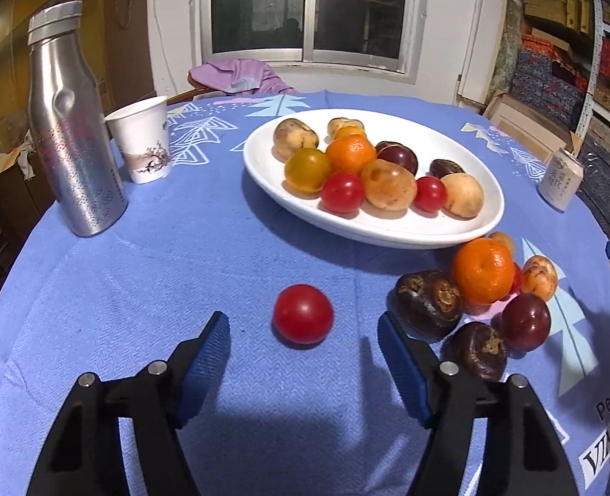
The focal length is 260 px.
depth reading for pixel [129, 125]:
19.0 centimetres.
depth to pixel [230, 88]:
87.0 centimetres.
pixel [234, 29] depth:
98.4 centimetres.
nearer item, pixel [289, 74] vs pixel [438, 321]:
Pixel [438, 321].
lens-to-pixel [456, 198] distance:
19.0 centimetres.
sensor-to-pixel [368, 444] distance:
9.7 centimetres.
